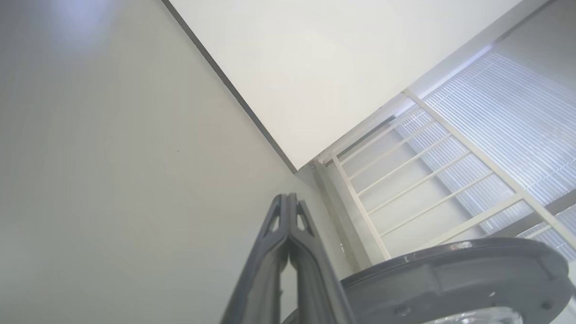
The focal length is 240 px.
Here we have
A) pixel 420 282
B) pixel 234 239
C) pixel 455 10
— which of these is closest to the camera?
pixel 420 282

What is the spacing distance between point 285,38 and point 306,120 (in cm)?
49.9

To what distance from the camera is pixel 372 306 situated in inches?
8.82

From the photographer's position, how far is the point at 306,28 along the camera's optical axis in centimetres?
132.7

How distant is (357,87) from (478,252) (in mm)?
1296

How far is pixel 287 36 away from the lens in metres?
1.361

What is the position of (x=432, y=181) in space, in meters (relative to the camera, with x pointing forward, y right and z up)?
(1.452, 0.910, -0.125)

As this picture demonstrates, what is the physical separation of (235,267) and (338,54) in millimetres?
1216

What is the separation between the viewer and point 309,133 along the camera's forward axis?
5.013ft

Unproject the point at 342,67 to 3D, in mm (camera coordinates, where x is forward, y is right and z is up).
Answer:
(1358, 321, 553)

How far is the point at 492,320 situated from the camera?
9.47 inches

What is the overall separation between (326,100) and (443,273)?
1.317 meters

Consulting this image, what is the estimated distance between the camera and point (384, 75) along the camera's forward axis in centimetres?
133.1

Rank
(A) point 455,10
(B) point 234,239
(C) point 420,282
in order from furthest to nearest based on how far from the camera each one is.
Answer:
(A) point 455,10
(B) point 234,239
(C) point 420,282

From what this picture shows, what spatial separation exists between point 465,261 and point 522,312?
0.415 feet

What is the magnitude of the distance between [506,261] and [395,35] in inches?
53.74

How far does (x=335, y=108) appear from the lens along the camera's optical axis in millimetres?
1443

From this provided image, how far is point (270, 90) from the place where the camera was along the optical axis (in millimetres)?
1493

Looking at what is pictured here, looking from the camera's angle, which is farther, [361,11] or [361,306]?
[361,11]

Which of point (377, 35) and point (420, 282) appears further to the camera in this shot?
point (377, 35)

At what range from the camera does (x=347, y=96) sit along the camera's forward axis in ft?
4.613

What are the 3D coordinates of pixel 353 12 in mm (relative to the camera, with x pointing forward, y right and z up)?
(1257, 362, 823)

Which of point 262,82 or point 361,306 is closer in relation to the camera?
point 361,306
